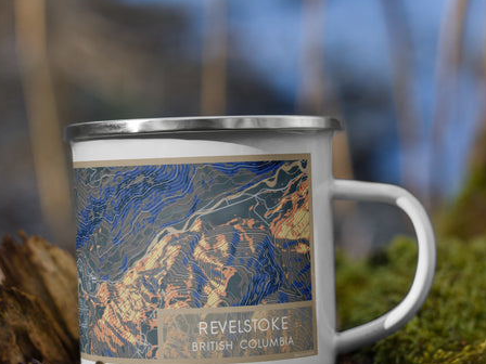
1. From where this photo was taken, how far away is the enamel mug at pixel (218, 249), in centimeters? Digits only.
28.4
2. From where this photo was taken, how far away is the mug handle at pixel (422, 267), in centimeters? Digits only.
30.4
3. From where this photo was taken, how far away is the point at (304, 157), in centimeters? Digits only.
29.3
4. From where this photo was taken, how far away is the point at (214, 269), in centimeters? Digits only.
28.3
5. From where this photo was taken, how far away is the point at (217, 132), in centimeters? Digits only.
28.2
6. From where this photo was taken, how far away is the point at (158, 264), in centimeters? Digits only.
28.4
